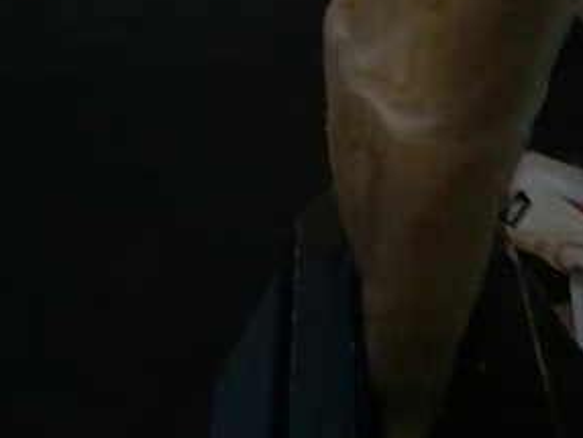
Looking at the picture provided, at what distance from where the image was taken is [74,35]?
0.923m

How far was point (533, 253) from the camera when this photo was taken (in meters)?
0.765

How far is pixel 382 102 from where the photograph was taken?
2.37 inches

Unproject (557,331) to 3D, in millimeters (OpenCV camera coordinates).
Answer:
(26, 11, 78)

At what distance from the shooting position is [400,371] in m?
0.072

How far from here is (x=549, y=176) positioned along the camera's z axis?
0.803 m

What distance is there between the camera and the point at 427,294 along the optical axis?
66mm

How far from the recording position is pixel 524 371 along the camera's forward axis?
0.238 feet

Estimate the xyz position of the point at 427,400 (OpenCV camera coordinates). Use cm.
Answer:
(1.2, 1.6, 7.4)

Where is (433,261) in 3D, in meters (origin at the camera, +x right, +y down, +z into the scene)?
(0.011, 0.003, 0.064)

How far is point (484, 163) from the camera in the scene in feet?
0.198

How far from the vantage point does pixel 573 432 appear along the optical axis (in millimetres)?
70
